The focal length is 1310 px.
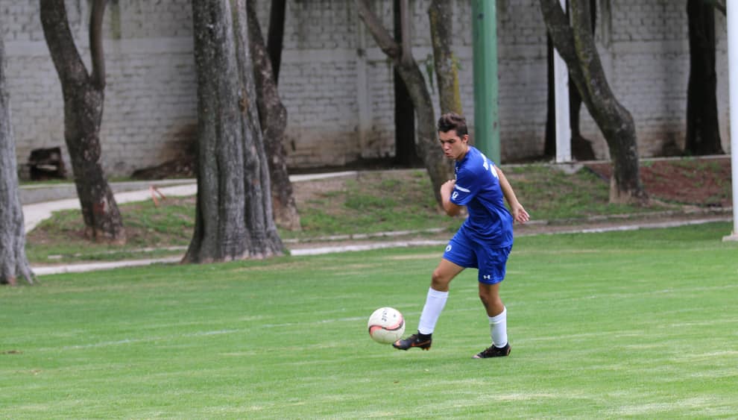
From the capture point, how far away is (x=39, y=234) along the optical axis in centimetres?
3088

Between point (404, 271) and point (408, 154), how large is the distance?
21981 mm

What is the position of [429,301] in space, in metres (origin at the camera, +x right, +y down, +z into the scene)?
(0.49, 0.74, 10.64)

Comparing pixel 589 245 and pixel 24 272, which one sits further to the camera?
pixel 589 245

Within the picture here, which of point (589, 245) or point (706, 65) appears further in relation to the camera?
point (706, 65)

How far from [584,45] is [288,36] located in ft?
38.3

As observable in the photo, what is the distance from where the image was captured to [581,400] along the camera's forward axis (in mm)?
8023

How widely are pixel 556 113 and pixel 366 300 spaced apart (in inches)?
940

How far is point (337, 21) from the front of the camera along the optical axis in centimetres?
4269

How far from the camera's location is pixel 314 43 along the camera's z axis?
4269cm

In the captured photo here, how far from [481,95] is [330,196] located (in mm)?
11355

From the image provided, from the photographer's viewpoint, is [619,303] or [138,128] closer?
[619,303]

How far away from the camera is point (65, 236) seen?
31.1m

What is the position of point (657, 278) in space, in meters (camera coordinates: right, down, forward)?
(3.96, 0.94, 18.05)

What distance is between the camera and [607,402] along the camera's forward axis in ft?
25.9

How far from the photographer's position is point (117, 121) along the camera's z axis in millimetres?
41156

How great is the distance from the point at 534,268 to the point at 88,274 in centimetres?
815

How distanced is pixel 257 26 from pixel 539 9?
16269 millimetres

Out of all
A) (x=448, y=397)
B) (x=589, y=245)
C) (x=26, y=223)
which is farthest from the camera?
(x=26, y=223)

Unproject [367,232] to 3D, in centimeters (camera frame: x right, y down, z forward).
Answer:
(-3, 55, 3231)

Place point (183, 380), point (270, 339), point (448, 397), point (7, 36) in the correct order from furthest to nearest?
1. point (7, 36)
2. point (270, 339)
3. point (183, 380)
4. point (448, 397)

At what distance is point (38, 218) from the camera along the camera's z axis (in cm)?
3198

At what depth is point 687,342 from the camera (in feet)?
34.9
